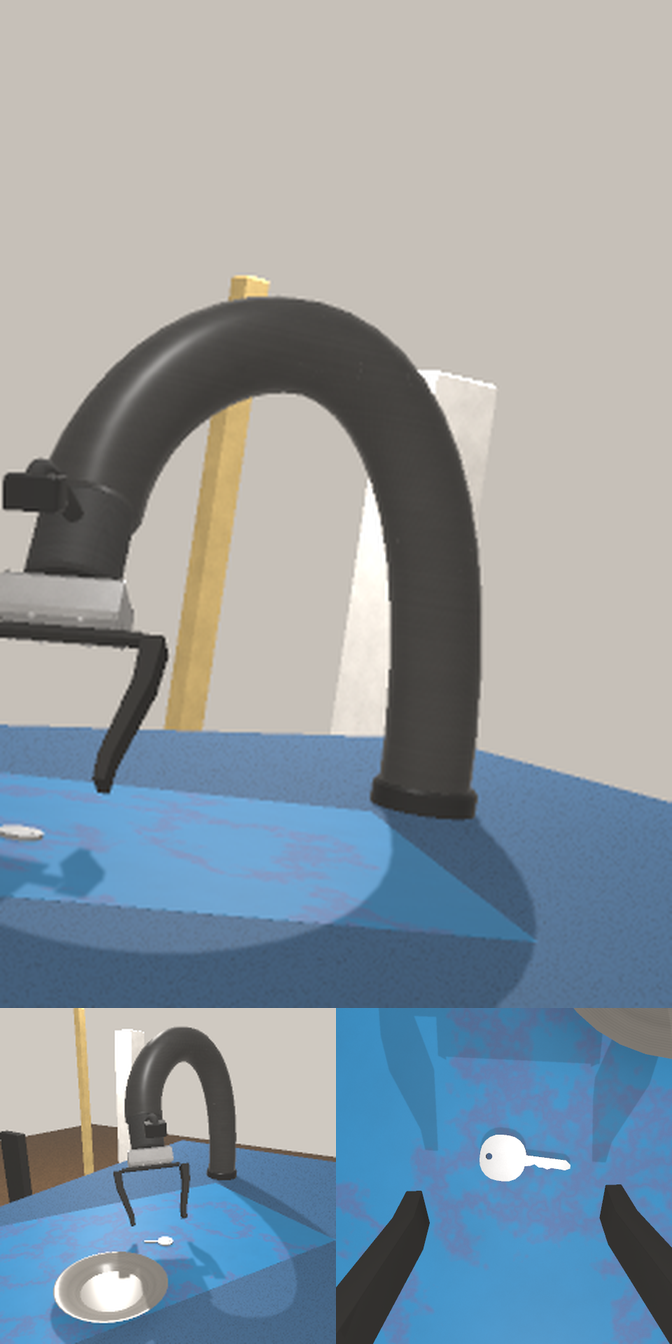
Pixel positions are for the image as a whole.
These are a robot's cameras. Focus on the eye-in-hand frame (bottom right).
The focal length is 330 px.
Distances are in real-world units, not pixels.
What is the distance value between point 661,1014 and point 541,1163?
102 mm

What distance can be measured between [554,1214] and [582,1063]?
90 millimetres

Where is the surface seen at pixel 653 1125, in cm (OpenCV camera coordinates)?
(8.7, -2.9, 19.2)

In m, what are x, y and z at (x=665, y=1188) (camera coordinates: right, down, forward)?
(0.095, 0.007, 0.195)

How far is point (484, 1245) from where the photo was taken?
20.8cm

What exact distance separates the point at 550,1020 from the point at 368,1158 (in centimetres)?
13.8

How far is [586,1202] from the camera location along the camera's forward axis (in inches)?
7.87

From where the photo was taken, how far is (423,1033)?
20.1 centimetres

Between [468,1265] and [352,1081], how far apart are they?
5.33 inches

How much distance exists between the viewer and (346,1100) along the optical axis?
0.21 metres

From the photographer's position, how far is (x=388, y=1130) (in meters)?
0.21

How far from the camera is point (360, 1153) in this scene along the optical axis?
0.692 feet

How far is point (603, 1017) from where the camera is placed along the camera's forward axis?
0.17 metres

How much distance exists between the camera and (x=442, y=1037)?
200 mm
